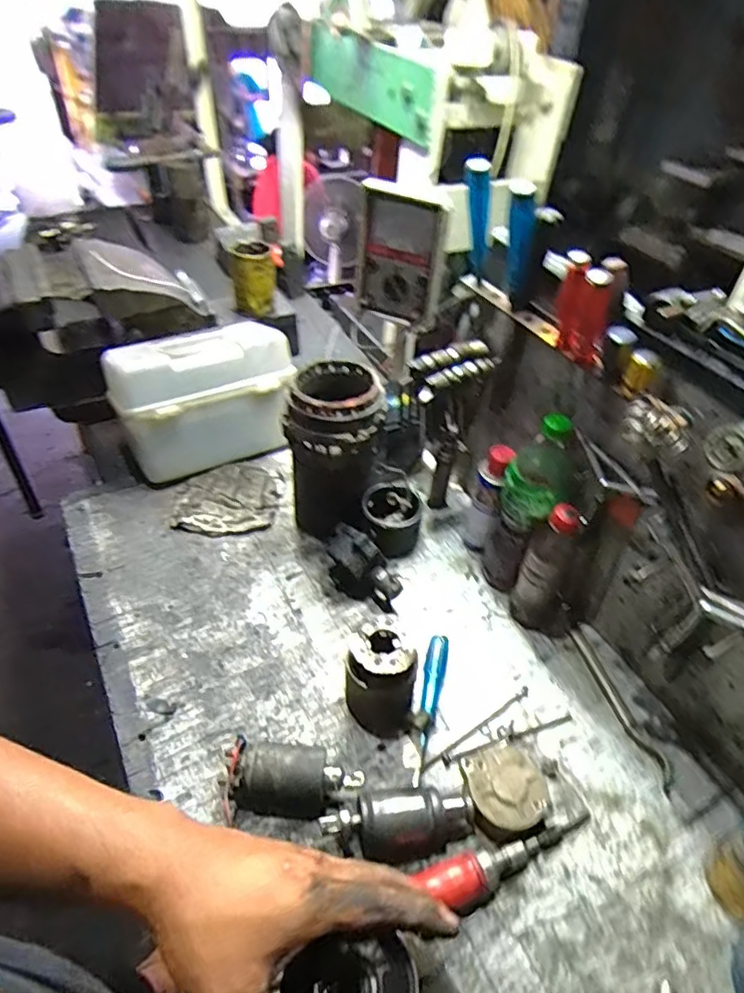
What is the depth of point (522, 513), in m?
0.704
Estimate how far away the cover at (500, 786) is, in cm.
60.5
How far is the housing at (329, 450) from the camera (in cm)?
82.9
